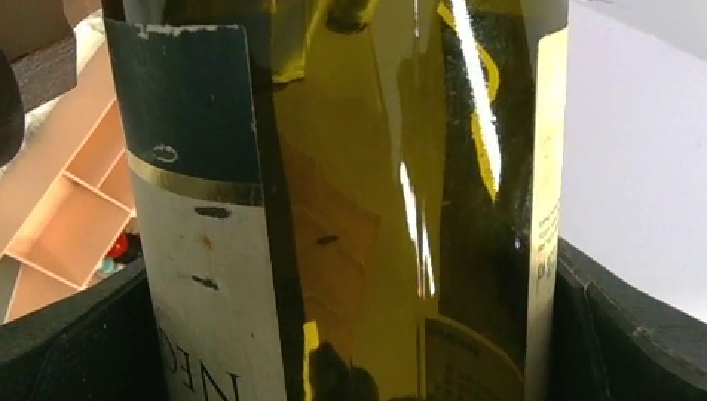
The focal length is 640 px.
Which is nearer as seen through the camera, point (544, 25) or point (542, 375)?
point (544, 25)

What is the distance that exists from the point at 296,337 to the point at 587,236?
0.85 metres

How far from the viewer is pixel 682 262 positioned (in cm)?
84.8

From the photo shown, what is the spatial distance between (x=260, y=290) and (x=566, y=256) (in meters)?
0.06

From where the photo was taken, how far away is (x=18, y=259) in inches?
22.26

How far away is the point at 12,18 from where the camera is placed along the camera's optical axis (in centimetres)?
13.8

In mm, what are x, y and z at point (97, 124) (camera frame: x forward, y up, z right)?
(575, 68, -225)

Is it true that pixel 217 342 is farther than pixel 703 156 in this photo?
No

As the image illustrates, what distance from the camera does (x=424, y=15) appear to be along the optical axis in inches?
2.88

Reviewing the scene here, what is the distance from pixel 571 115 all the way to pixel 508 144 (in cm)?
88.5

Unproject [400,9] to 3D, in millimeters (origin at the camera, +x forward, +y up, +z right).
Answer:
(72, 22, 5)

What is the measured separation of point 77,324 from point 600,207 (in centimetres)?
87.6

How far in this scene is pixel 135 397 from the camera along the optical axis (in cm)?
10.6

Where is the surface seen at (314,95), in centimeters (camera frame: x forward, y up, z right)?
(7.5, 1.2, -0.5)

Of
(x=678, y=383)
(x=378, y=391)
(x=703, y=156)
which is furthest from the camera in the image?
(x=703, y=156)

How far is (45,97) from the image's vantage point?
0.14 meters

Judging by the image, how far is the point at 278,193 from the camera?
80mm

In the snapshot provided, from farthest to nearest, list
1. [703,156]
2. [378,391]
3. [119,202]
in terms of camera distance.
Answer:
[703,156], [119,202], [378,391]

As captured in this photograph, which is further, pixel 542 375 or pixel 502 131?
pixel 542 375

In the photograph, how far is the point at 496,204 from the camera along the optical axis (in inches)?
3.32

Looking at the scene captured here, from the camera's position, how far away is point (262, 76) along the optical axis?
75mm

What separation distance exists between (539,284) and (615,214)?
2.787 feet
